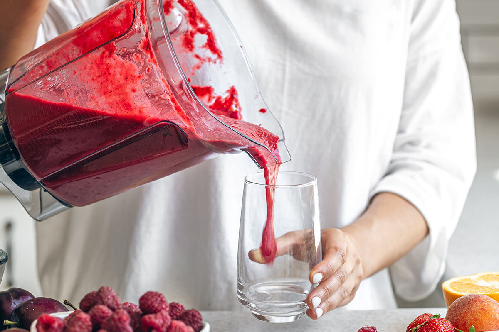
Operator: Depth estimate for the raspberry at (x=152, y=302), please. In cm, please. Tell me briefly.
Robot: About 58.6 centimetres from the camera.
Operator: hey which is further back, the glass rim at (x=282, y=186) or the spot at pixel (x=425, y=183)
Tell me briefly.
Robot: the spot at pixel (x=425, y=183)
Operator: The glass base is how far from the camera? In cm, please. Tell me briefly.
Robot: Looks like 66.7 centimetres.
